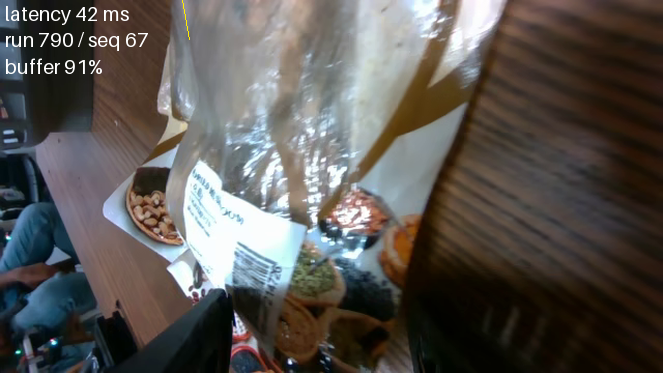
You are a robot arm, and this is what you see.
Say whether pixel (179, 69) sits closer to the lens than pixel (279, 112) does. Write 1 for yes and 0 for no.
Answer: 0
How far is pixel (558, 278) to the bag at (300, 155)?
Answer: 6.5 cm
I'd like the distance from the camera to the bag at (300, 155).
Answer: 8.0 cm
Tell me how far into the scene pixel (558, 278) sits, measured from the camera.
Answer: 7.5 cm
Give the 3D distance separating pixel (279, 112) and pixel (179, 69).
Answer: 6.1 cm
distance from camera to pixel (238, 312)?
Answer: 9.5 cm
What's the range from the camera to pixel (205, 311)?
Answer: 7.7 cm
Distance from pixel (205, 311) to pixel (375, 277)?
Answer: 4.0 cm
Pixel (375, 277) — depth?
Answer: 7.6 cm
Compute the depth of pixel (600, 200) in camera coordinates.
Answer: 6.8 cm
